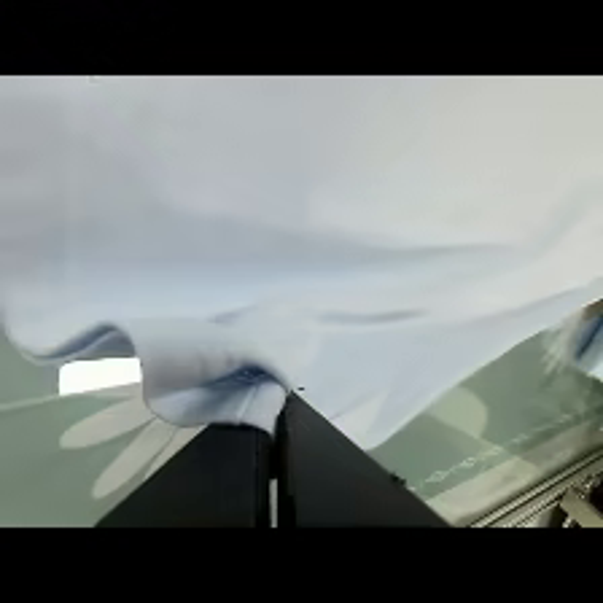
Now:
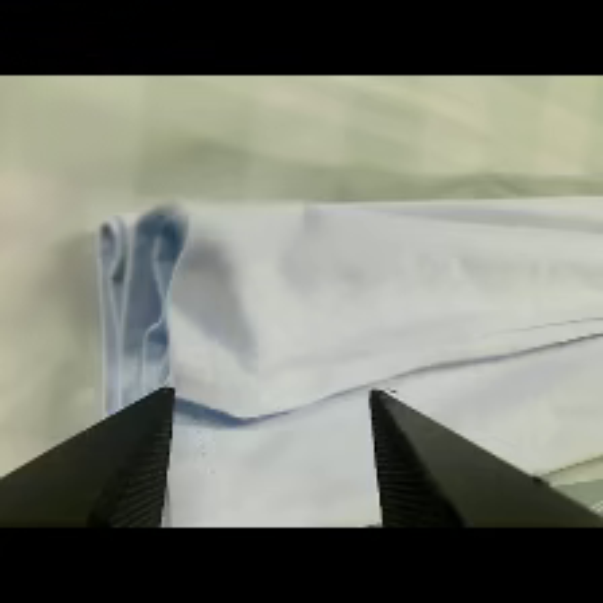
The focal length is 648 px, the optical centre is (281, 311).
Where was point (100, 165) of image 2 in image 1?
out of view
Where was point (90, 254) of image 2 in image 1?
out of view
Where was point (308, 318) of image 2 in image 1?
out of view
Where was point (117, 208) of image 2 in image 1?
out of view
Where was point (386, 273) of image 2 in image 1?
out of view
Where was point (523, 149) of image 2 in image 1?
out of view
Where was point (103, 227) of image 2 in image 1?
out of view
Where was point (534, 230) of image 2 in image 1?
out of view
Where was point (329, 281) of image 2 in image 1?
out of view
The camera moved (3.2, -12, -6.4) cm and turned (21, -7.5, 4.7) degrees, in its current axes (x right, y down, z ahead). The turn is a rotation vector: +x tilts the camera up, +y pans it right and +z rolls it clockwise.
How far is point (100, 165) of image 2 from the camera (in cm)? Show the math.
In image 1: out of view, so can't triangulate
Estimated depth ~ 19.3 cm
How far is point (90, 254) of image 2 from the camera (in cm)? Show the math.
In image 1: out of view, so can't triangulate
Estimated depth ~ 19.5 cm
